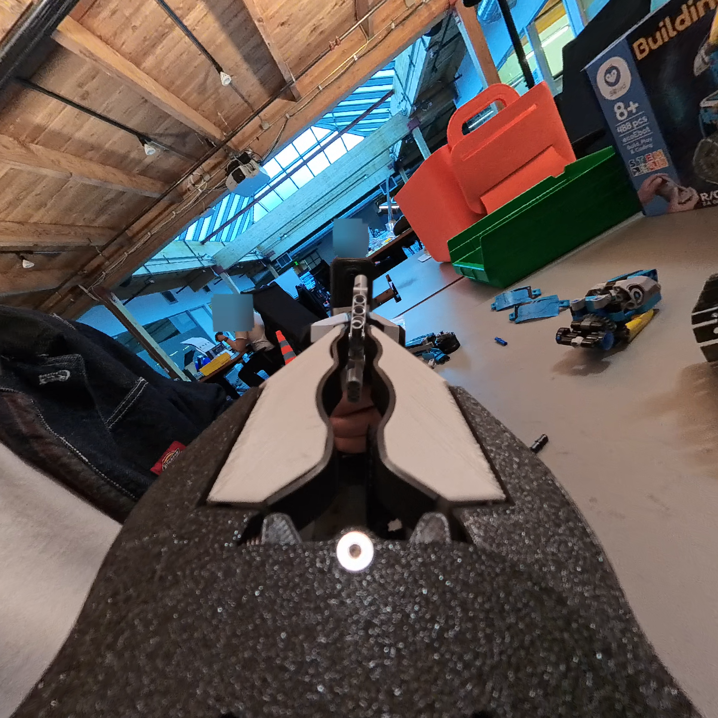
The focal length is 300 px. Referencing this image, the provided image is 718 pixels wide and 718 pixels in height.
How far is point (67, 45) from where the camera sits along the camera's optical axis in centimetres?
215.9

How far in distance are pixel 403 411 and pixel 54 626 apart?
0.30 m

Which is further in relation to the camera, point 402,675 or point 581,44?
point 581,44

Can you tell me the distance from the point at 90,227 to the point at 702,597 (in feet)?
20.38

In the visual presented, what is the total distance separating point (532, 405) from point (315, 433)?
9.67 inches

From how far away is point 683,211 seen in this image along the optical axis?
401 mm

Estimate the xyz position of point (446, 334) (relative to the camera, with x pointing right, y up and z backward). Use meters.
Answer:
(0.127, 0.035, -0.437)

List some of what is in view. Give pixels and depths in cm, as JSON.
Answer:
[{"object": "orange carrier", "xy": [485, 163], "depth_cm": 64.0}, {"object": "green bin", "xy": [544, 229], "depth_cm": 48.6}, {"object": "blue toy assembly", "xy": [610, 315], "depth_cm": 25.5}, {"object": "printed box", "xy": [660, 116], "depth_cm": 35.4}]

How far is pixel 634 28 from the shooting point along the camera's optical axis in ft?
1.06

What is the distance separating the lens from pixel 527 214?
47.5 centimetres

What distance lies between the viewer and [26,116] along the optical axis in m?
2.69

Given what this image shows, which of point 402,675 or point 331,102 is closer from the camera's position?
point 402,675

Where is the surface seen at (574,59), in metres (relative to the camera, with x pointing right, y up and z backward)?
(0.766, 1.065, -1.070)

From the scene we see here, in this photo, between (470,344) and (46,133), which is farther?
(46,133)

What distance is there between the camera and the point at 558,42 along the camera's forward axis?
4669mm

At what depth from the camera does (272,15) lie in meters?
3.23

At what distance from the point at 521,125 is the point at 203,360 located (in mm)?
4012

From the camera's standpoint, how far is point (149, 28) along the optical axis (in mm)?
2652
